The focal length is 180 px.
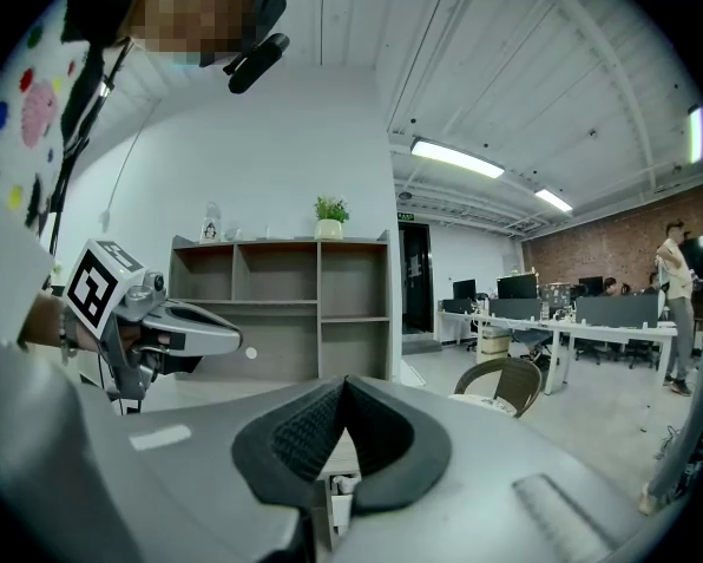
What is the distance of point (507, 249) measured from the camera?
12.549 feet

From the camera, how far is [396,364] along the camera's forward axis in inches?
28.81

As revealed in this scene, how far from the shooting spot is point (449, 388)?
69.55 inches

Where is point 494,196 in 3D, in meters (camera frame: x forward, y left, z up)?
(2.608, -2.648, 1.576)

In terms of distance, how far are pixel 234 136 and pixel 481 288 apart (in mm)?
4818

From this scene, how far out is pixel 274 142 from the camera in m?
0.730

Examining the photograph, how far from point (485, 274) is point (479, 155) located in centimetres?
284.8

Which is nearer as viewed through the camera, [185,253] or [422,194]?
[185,253]

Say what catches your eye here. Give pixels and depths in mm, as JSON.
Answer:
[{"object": "potted plant", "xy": [329, 216], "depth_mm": 621}]

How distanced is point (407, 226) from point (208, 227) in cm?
380.8

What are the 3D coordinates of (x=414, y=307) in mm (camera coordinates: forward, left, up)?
(3984, -1469, -600)

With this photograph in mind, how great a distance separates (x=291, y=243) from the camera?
607mm

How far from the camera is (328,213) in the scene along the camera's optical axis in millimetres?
616

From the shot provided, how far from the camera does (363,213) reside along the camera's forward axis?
2.503ft

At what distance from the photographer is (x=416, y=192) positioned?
8.638 ft

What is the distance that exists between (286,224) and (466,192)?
3.227m

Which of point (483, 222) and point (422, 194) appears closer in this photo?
point (422, 194)

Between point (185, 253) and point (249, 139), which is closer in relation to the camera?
point (185, 253)
